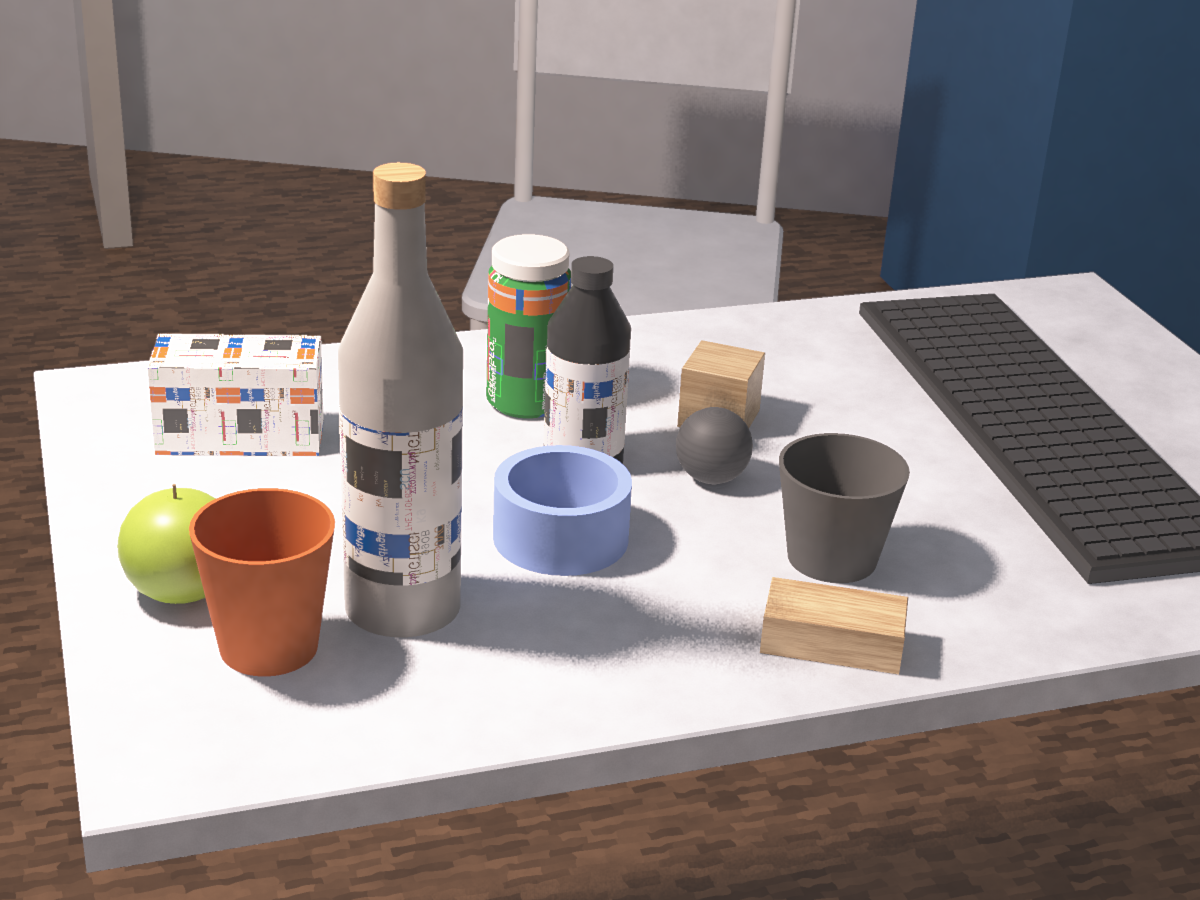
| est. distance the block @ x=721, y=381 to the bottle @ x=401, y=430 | 1.2 feet. |
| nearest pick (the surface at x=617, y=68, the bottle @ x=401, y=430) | The bottle @ x=401, y=430. |
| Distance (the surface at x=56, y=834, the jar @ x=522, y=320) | 3.9 feet. |
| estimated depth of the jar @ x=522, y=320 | 4.6 feet. |
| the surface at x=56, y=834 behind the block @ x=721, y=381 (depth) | 2.8 feet. |
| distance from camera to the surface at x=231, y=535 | 3.8 feet. |
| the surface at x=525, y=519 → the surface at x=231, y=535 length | 0.7 feet. |
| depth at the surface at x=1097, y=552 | 4.2 feet. |
